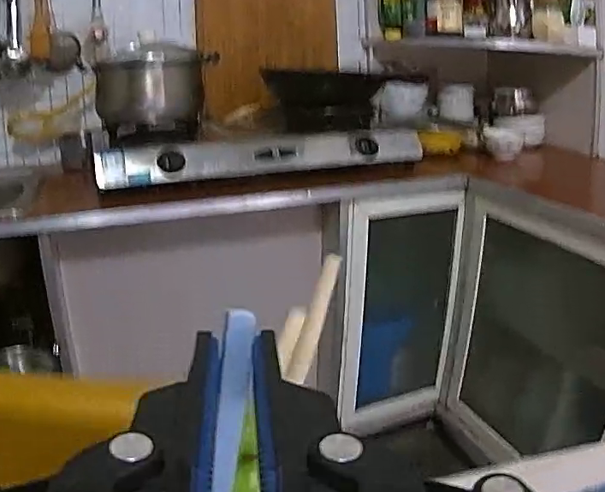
I'd like the distance from the camera to the yellow block near (8, 417). No need to be exact. Tell me briefly.
Approximately 14 centimetres.
How far from the camera would you say point (408, 103) is? No need to be exact. Tell me briefly.
Depth: 151 centimetres.
Depth estimate for point (465, 331), please. No need to be exact. Tell me briefly.
It's roughly 124 centimetres from the lens.
How far apart are the yellow block near (8, 417) and point (465, 331) in real space, point to point? No need to be exact. Tell me briefly.
approx 121 centimetres
What is the distance between the camera and point (562, 333)? No need to be exact. Tell me briefly.
Looks like 98 centimetres.
